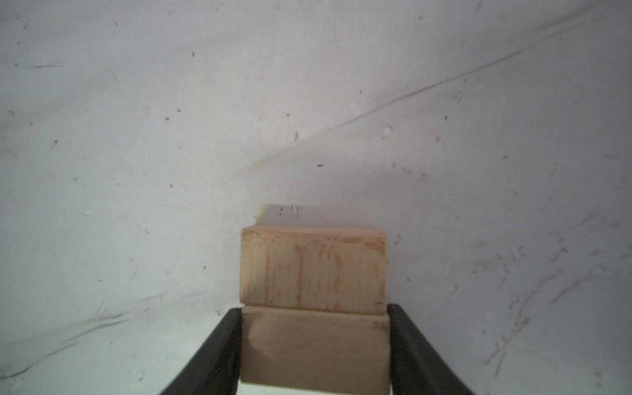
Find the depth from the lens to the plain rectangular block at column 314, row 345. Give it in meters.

~0.082 m

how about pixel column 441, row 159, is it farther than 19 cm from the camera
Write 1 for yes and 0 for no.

0

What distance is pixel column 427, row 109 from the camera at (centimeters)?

~9.9 cm

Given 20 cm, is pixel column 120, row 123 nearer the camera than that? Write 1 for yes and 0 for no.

1

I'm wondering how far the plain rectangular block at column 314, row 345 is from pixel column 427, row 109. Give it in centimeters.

~10.2 cm

